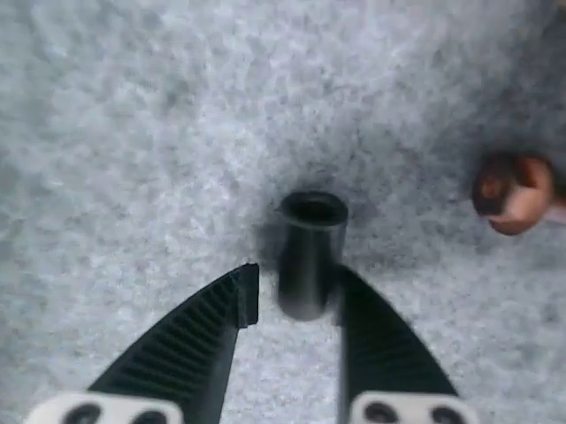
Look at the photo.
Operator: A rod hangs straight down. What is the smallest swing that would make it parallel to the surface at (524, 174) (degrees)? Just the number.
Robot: 34
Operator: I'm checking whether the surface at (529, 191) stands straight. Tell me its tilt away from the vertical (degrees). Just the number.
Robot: 55
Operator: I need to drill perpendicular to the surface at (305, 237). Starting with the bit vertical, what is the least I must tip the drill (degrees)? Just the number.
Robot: 27
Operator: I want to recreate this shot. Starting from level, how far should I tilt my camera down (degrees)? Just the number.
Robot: 56
